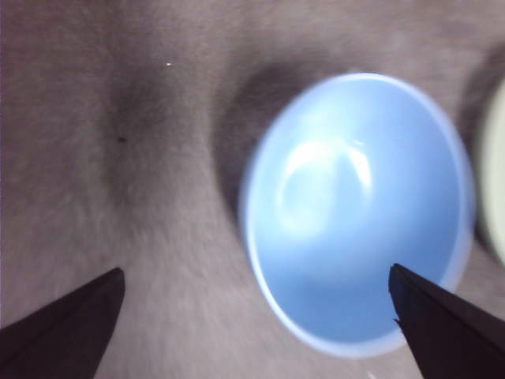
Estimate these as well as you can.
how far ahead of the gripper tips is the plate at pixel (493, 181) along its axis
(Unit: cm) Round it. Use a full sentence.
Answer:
Along the gripper's pointing direction, the plate at pixel (493, 181) lies ahead of the fingertips by 15 cm.
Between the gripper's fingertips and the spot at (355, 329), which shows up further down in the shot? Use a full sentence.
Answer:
The spot at (355, 329) is further down in the shot.
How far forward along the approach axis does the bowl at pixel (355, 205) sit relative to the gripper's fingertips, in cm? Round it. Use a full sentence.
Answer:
The fingertips would come level with the bowl at pixel (355, 205) after a forward move of 11 cm.
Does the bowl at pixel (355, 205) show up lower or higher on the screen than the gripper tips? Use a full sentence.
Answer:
In the image, the bowl at pixel (355, 205) appears higher than the gripper tips.
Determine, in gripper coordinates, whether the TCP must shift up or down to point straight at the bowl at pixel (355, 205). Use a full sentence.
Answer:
In the end effector's frame, the vertical direction toward the bowl at pixel (355, 205) is down.
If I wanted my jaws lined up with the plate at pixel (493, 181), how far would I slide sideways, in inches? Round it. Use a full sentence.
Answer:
The horizontal offset in the image from the tool tip to the plate at pixel (493, 181) is 7 in to the right.
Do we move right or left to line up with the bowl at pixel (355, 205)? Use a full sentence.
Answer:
Relative to the end effector, the bowl at pixel (355, 205) falls on the right.
